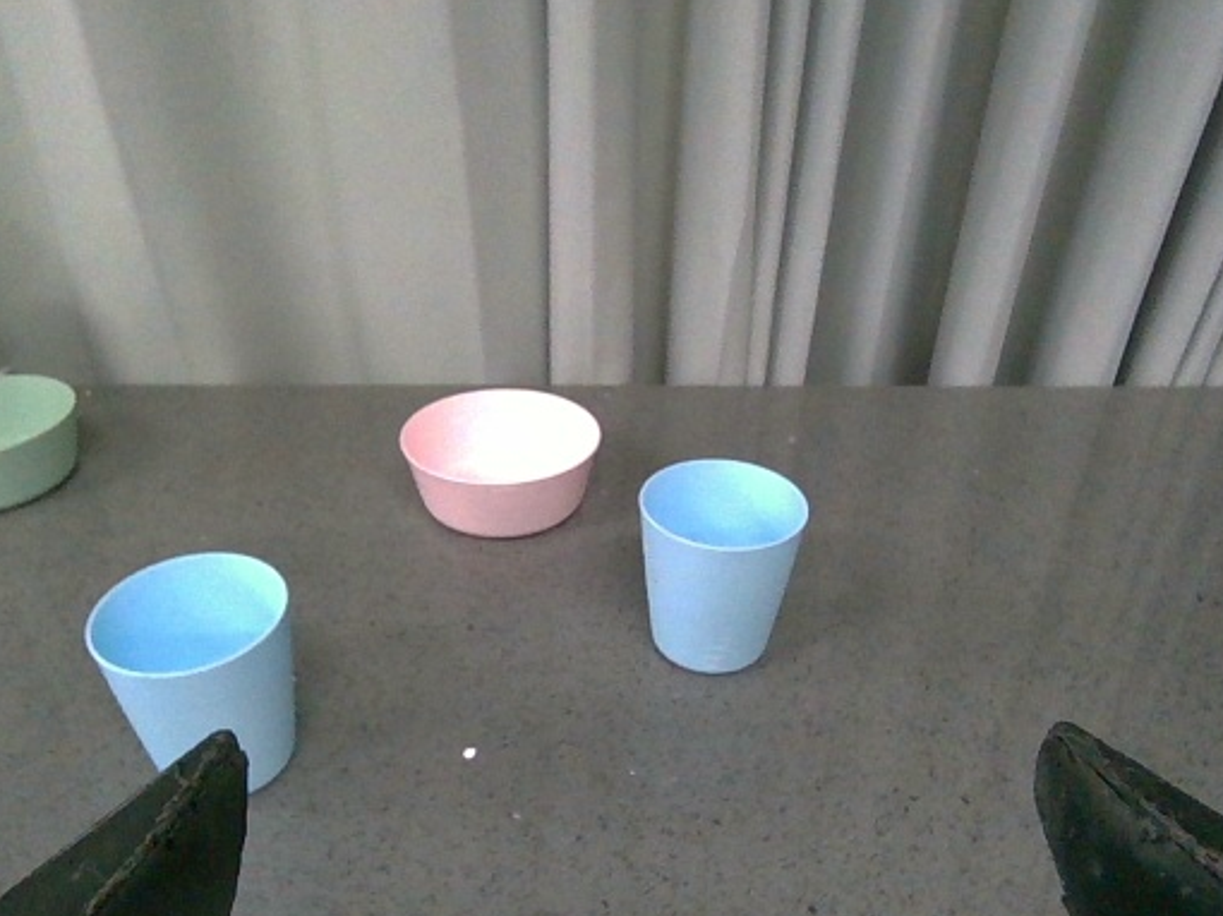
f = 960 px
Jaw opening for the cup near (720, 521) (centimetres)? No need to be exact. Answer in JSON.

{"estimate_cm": 7}

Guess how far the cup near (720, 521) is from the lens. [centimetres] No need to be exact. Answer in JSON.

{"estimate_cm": 48}

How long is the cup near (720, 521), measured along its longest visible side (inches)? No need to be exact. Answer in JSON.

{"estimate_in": 4}

